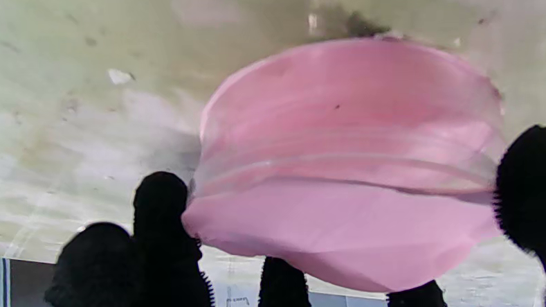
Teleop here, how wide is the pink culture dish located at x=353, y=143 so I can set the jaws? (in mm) Just about 74 mm.
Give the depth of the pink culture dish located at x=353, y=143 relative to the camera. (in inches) Maybe 3.0 in.
